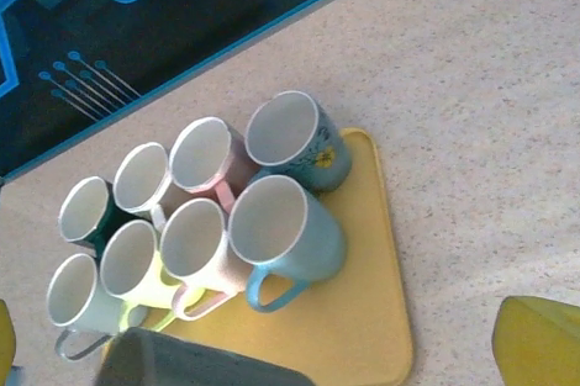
Q: To put the white mug at (x=198, y=255) on the opposite side of the flowered teal mug at (x=294, y=139) in the camera's view, should it be moved right or left?
A: right
Q: In image coordinates where y increases downward, which object has the bigger y value: the pink mug at (x=211, y=164) or the light blue mug at (x=283, y=231)?
A: the light blue mug
Q: Told to pick the object farther left in the photo, which should the robot choose: the white mug at (x=198, y=255) or the flowered teal mug at (x=294, y=139)?
A: the white mug
